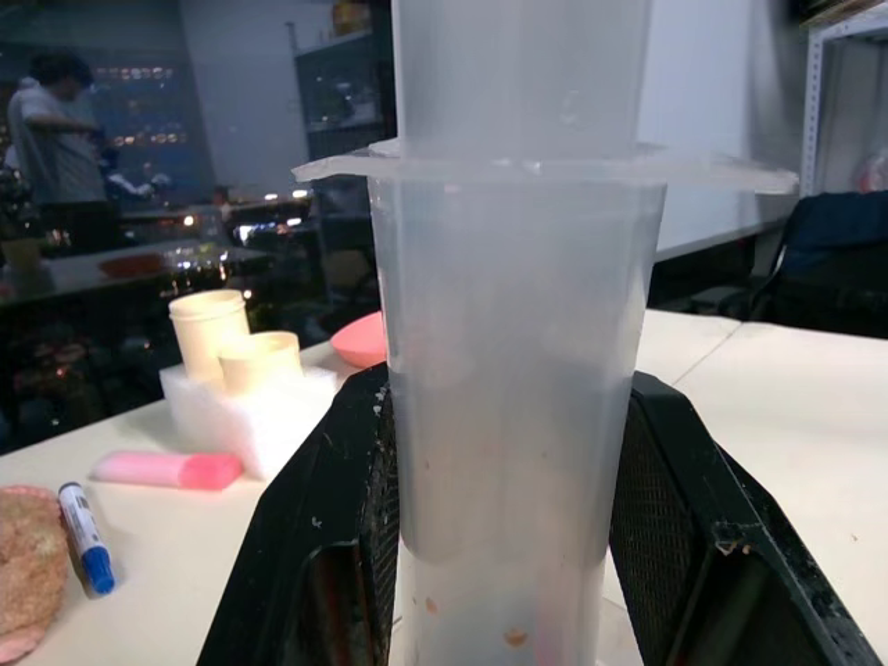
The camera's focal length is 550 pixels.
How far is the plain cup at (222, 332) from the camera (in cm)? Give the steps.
Real size ≈ 5.4 cm
Endpoints: (179, 344), (247, 326)
Size in pixels = √((247 − 179)² + (344 − 326)²) = 70 px
Depth = focal length × real size / size in pixels = 550 × 5.4 / 70 = 42.4 cm
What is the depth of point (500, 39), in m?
0.062
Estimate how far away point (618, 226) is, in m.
0.066
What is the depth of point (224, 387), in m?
0.419
